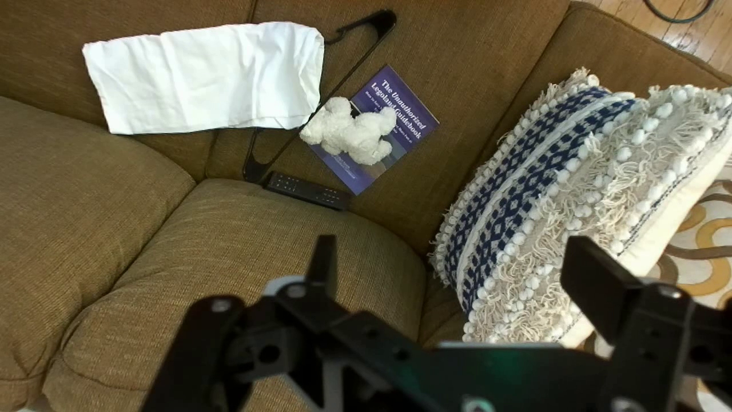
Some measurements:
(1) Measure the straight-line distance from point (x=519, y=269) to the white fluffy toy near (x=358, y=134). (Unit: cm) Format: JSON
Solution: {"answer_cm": 39}
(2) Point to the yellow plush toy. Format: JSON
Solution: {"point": null}
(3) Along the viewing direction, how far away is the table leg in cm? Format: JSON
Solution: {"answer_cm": null}
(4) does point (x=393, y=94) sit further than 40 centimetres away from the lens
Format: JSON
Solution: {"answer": true}
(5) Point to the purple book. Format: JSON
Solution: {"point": [409, 109]}
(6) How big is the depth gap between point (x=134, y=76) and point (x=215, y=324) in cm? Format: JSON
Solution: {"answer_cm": 76}
